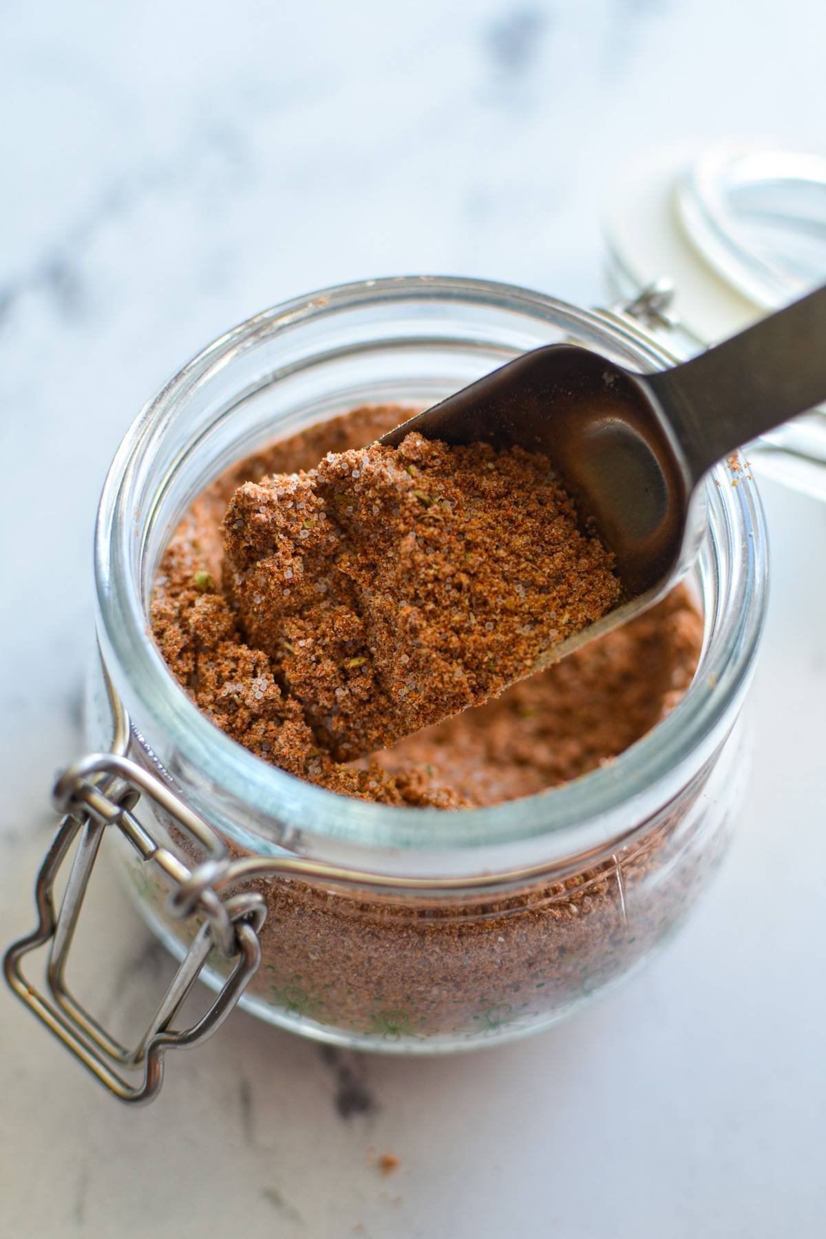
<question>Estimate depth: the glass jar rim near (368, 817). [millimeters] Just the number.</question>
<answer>231</answer>
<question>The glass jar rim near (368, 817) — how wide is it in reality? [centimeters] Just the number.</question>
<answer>9.0</answer>
